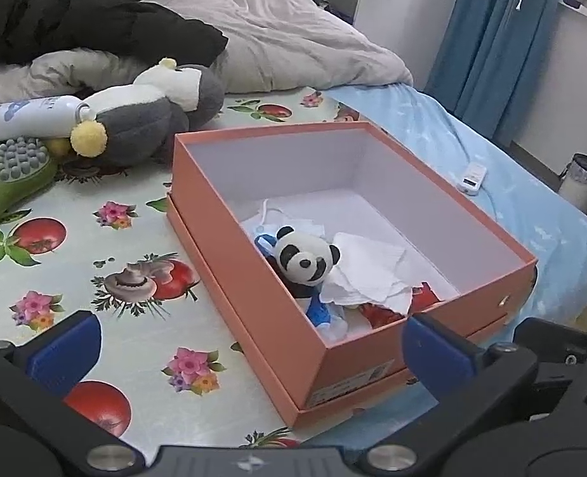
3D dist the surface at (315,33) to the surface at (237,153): 76 centimetres
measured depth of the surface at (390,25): 224 centimetres
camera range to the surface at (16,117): 59 centimetres
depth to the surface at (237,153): 61 centimetres
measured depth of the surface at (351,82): 114 centimetres
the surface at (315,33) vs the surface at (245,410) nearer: the surface at (245,410)
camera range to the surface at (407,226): 68 centimetres
